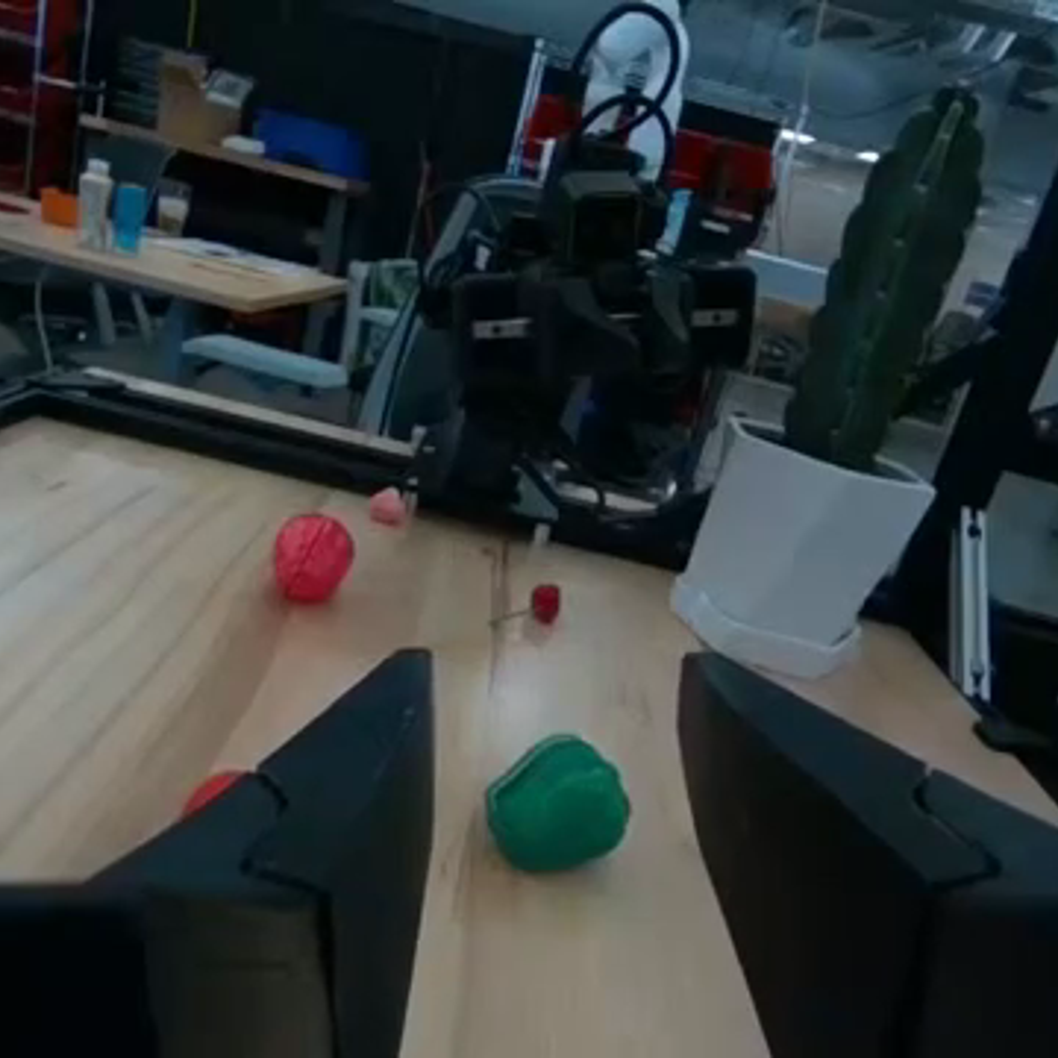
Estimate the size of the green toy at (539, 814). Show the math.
Actual span ≈ 5.6 cm
Edge pixels: (494, 837), (617, 775)
Span in pixels = sqrt((617 - 494)^2 + (837 - 775)^2) = 138 px
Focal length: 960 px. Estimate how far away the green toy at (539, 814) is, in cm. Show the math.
Depth = focal length * actual span / span in pixels = 960 * 5.6 / 138 = 39.0 cm
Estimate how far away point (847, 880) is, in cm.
7.0
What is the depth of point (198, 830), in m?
0.065
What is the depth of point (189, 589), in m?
0.544
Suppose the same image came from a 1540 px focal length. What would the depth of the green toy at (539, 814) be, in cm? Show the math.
Depth = focal length * actual span / span in pixels = 1540 * 5.6 / 138 = 62.5 cm
